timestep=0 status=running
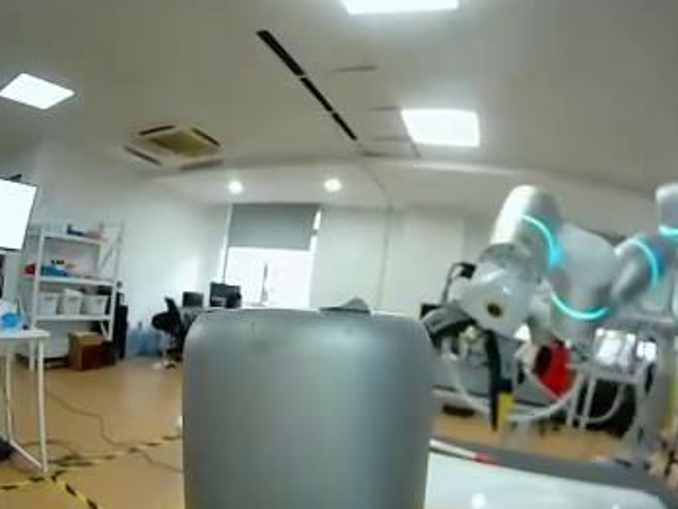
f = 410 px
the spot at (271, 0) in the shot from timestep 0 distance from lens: 6.6 feet
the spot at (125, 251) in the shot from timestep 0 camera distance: 15.9 feet
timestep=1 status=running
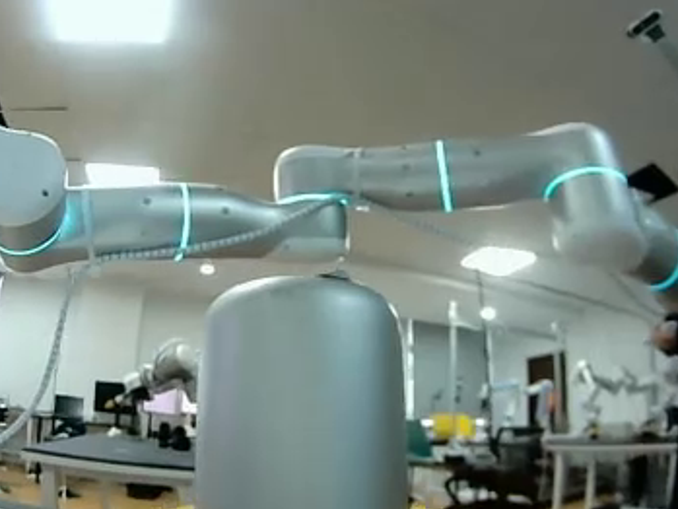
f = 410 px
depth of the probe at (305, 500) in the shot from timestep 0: 0.2 feet
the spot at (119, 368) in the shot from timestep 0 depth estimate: 13.2 feet
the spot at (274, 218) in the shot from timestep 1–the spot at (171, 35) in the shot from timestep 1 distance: 6.0 feet
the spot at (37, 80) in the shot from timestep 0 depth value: 8.3 feet
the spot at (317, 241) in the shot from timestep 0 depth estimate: 18.1 feet
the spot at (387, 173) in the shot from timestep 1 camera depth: 1.8 feet
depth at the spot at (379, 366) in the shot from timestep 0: 0.2 feet
